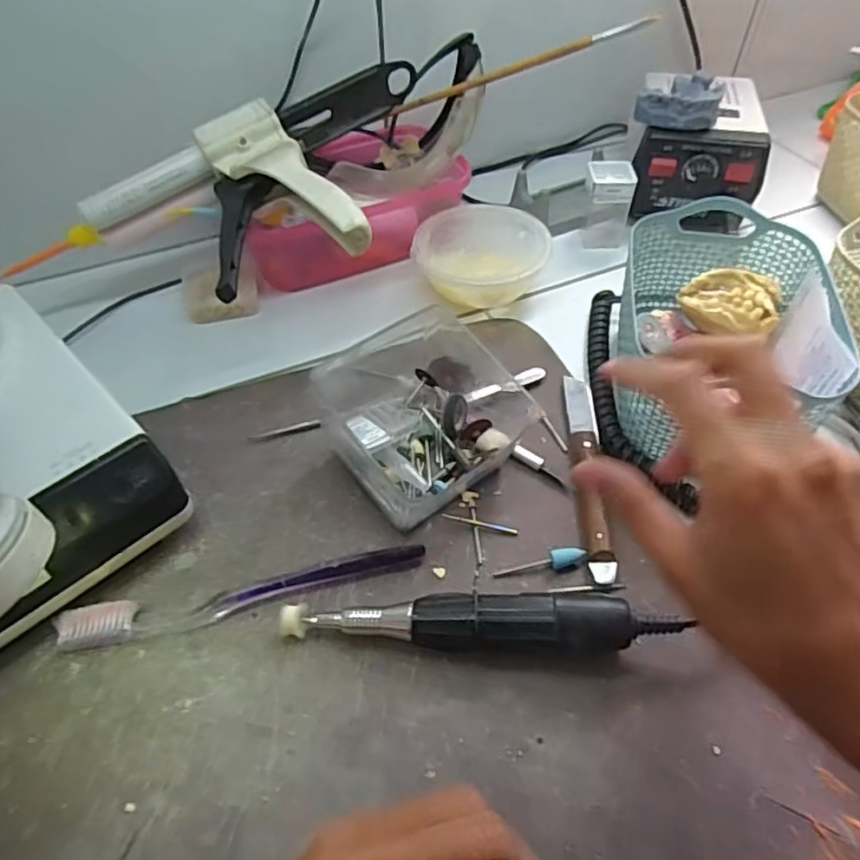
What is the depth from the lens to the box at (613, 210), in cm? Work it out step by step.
Opposite edges: (613, 160), (605, 249)
True span parallel to the image plane ≈ 7.5 cm
Apparent span = √((613 − 605)² + (249 − 160)²) = 89 px
Focal length ≈ 650 px
Depth = focal length × true span ÷ apparent span = 650 × 7.5 ÷ 89 = 54.8 cm
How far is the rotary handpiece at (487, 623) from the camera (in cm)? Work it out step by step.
Opposite edges: (280, 628), (693, 620)
True span parallel to the image plane ≈ 20.4 cm
Apparent span = √((693 − 280)² + (628 − 620)²) = 413 px
Depth = focal length × true span ÷ apparent span = 650 × 20.4 ÷ 413 = 32.1 cm
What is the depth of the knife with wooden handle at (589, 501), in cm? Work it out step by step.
Opposite edges: (572, 377), (603, 586)
True span parallel to the image plane ≈ 12.9 cm
Apparent span = √((603 − 572)² + (586 − 377)²) = 211 px
Depth = focal length × true span ÷ apparent span = 650 × 12.9 ÷ 211 = 39.7 cm
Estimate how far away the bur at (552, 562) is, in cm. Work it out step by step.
Opposite edges: (493, 573), (586, 558)
True span parallel to the image plane ≈ 5.2 cm
Apparent span = √((586 − 493)² + (573 − 558)²) = 94 px
Depth = focal length × true span ÷ apparent span = 650 × 5.2 ÷ 94 = 36.0 cm
